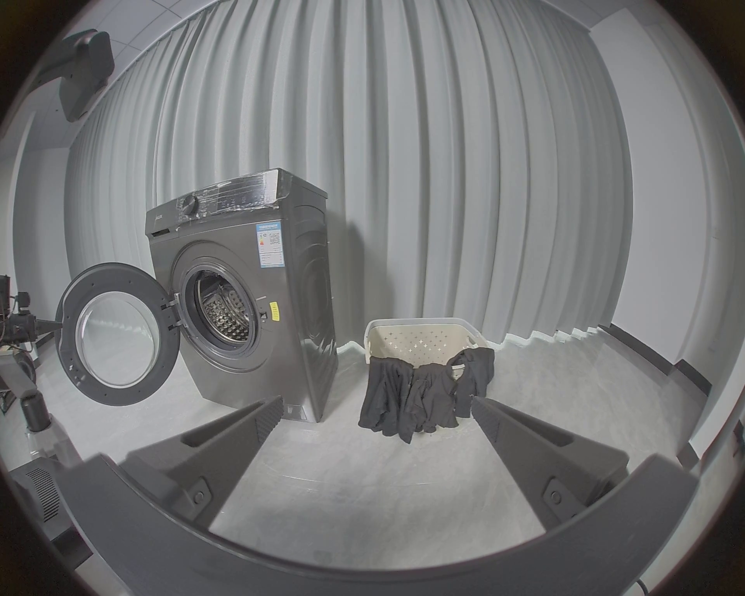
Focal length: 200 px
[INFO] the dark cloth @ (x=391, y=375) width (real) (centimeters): 10
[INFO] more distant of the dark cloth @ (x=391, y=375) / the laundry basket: laundry basket
